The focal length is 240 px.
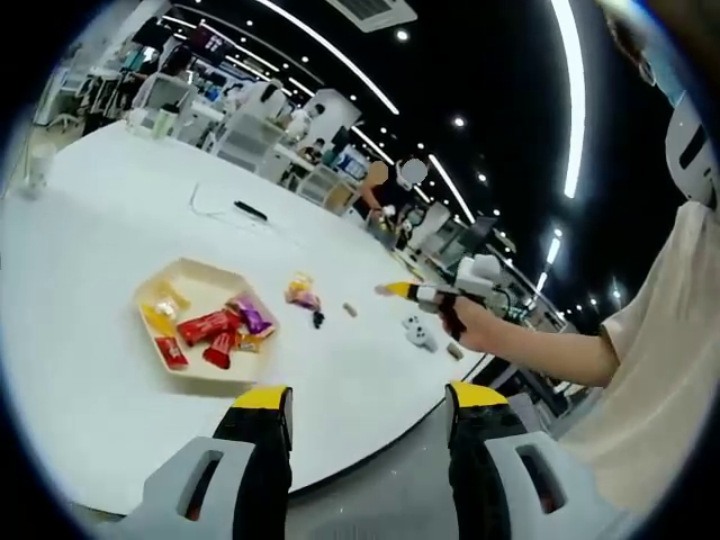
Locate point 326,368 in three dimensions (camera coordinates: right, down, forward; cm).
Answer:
(-6.3, 15.6, 37.8)

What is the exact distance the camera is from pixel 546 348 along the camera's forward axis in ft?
0.863

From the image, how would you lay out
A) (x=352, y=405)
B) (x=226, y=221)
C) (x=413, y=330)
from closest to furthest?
(x=352, y=405) → (x=226, y=221) → (x=413, y=330)

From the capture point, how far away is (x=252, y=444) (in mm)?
57

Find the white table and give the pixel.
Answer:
(101, 225)

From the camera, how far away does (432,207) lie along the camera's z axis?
5.292 metres

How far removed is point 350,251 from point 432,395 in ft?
2.233

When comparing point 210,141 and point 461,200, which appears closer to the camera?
point 210,141

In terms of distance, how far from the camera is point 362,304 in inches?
26.79

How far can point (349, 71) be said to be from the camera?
358.6 cm

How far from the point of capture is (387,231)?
5.644ft

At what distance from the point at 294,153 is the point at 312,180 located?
0.882 m

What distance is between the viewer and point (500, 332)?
1.018 ft

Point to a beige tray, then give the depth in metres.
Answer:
(195, 279), 0.304 metres

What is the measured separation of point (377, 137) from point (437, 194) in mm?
1983

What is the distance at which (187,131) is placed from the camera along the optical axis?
5.005ft

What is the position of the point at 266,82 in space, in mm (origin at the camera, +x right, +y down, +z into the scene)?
(-931, -1832, 1564)

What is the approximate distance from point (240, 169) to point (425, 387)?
3.676 ft

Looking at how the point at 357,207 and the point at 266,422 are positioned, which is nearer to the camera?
the point at 266,422
